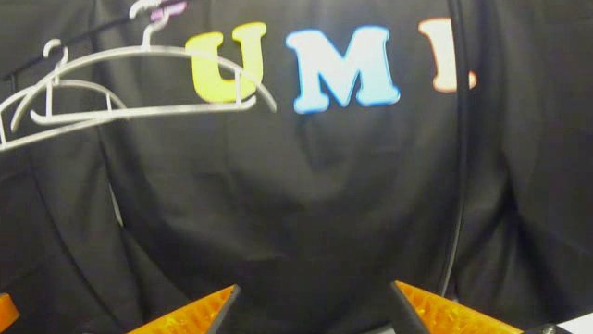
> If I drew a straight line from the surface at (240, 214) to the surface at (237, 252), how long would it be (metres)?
0.174 metres
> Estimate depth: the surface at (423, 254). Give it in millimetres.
999 millimetres
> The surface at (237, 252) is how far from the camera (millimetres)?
1035 millimetres
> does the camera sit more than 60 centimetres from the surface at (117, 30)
Yep
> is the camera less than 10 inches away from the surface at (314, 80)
Nope
